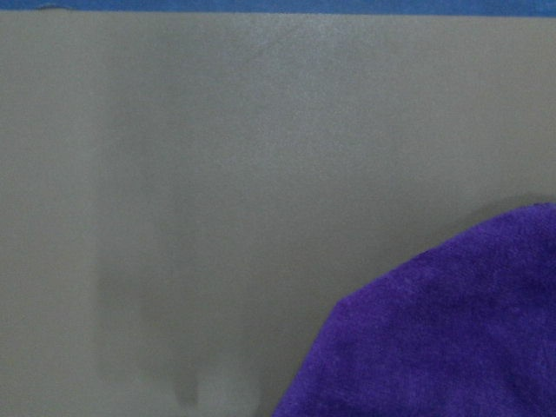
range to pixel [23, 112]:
18 centimetres.
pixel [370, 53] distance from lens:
18 centimetres.
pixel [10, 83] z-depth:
18 centimetres.
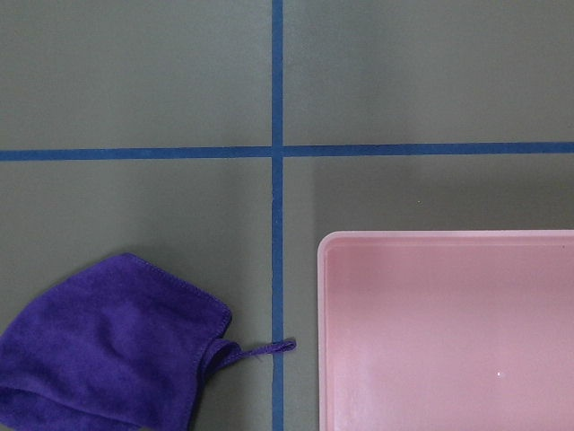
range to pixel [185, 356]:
36 centimetres.
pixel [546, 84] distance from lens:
37 centimetres.
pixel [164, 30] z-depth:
39 centimetres.
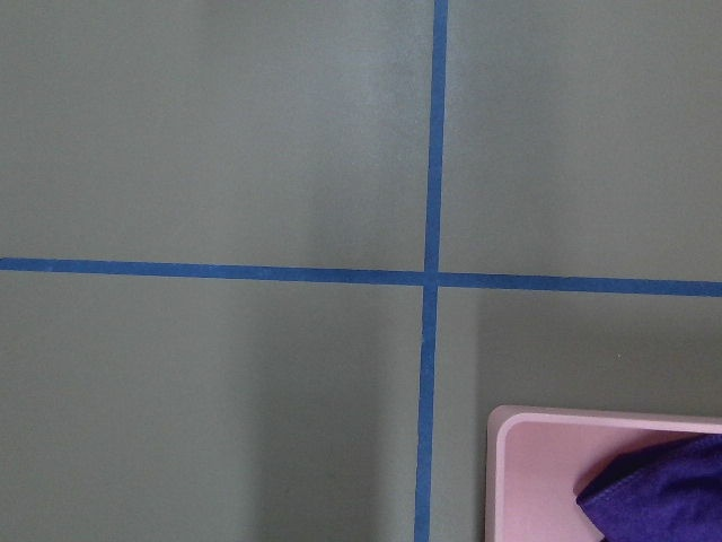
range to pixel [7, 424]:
39 centimetres.
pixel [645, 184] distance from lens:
36 centimetres.
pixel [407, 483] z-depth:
35 centimetres.
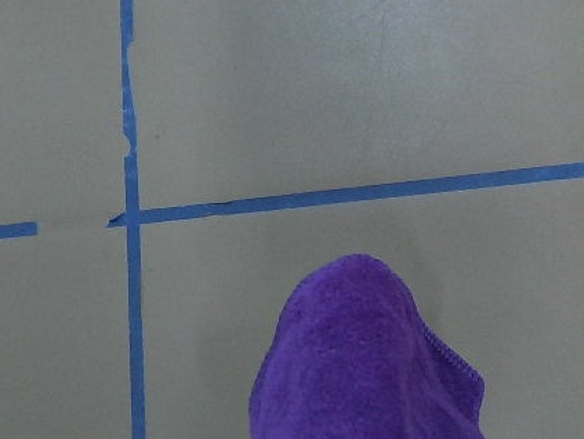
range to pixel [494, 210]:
41 centimetres.
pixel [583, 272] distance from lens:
40 centimetres.
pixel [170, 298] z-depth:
44 centimetres.
